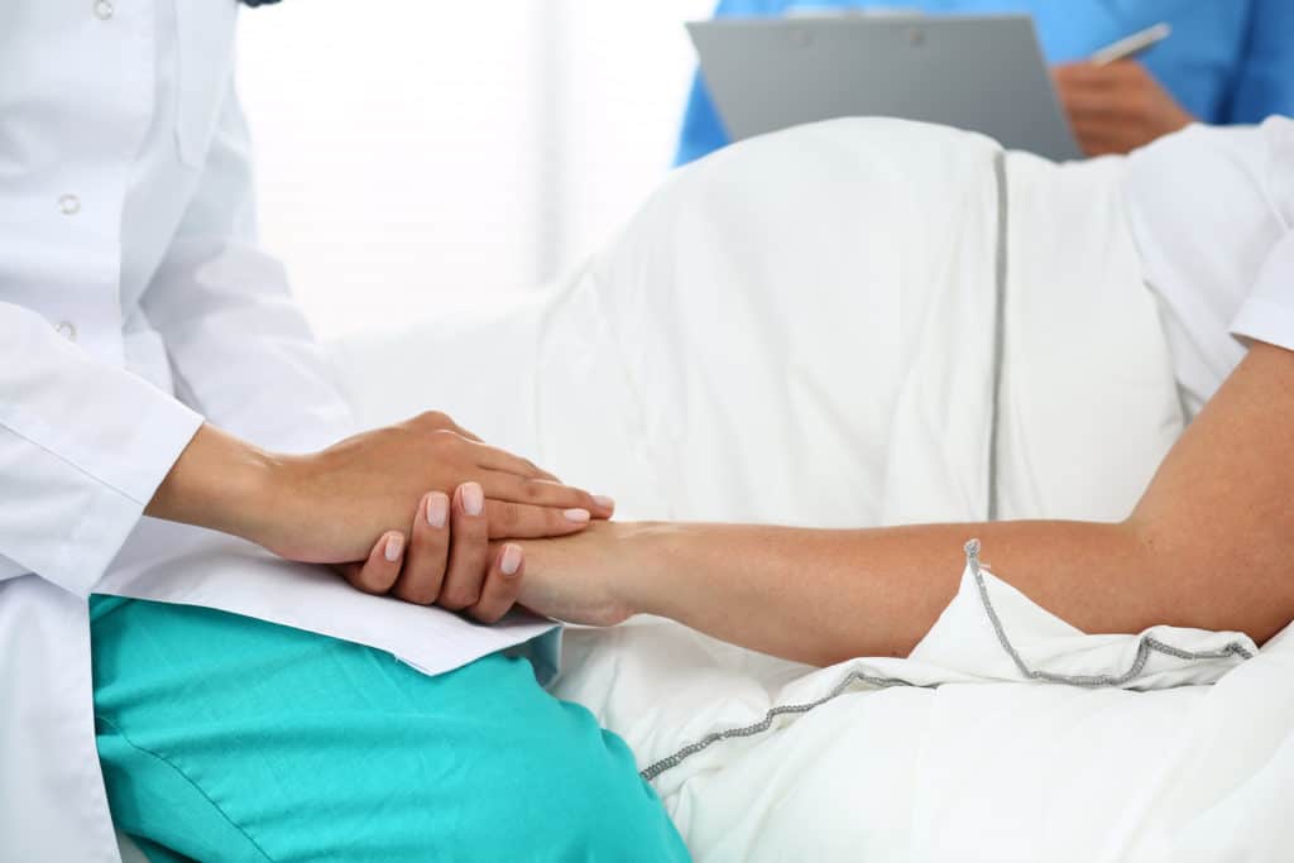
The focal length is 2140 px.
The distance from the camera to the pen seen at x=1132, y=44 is 1.80m.
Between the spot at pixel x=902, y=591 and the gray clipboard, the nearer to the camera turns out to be the spot at pixel x=902, y=591.
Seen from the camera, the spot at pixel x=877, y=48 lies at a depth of 1.64m.
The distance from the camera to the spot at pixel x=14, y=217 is 1.24m.
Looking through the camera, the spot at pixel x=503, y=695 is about 1.19m away.
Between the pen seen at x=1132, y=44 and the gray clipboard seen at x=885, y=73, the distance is 0.27m.
